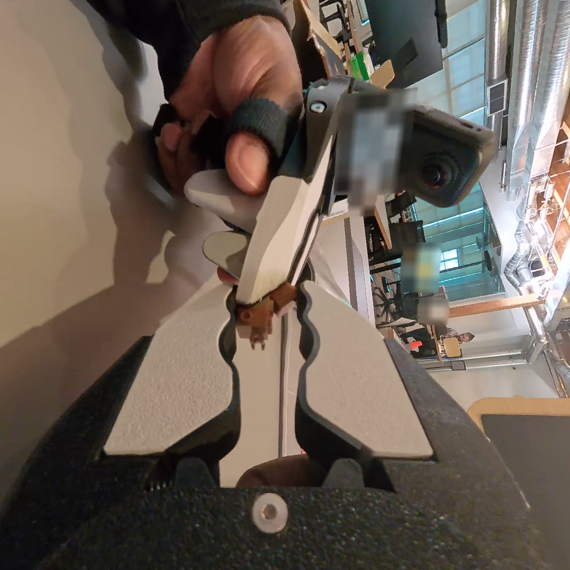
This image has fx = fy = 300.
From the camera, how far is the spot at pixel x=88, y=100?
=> About 0.170 meters
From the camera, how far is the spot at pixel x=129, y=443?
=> About 0.059 meters
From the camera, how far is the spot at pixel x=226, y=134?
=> About 0.139 meters
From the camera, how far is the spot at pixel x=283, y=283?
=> About 0.129 meters
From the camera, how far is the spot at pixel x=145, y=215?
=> About 0.185 meters
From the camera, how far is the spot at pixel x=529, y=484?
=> About 0.441 meters
